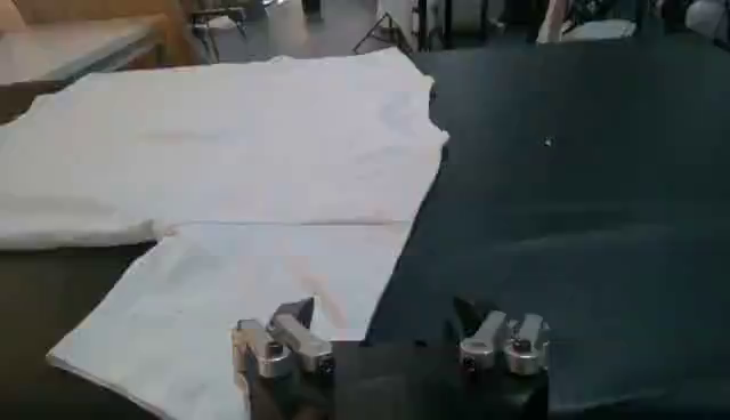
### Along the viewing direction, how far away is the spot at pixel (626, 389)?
19.2 centimetres.

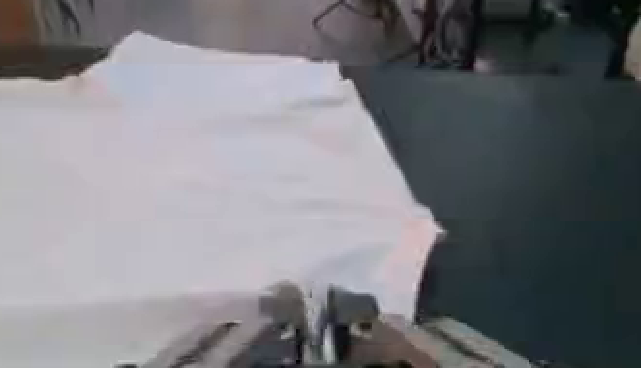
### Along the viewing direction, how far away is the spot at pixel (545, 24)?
342.8 centimetres.

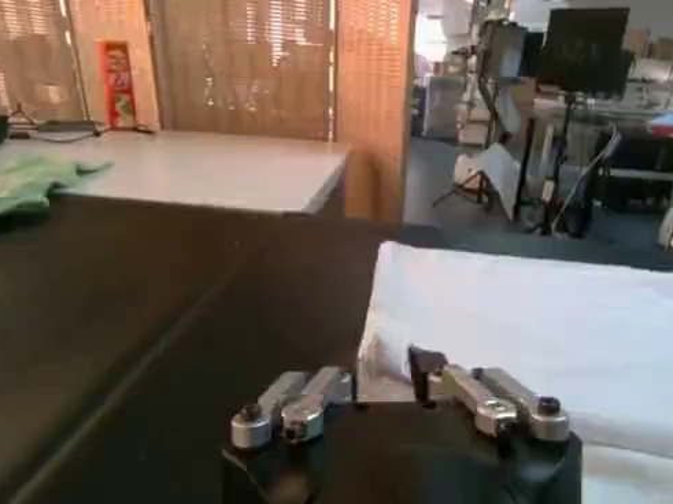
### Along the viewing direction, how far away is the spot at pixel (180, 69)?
126.2 centimetres.

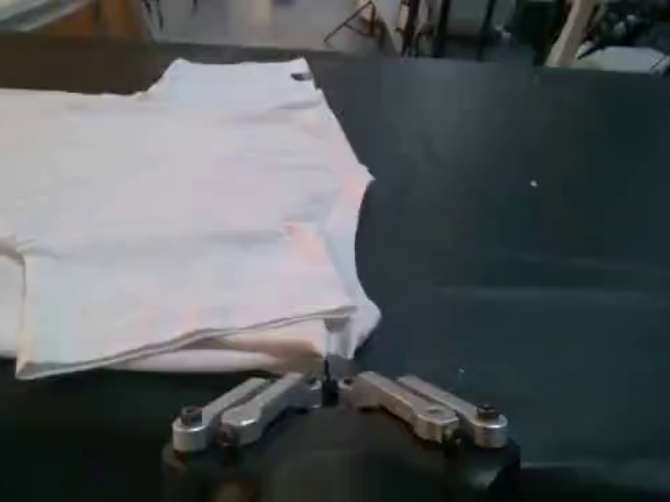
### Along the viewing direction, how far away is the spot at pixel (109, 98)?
48.2 centimetres.

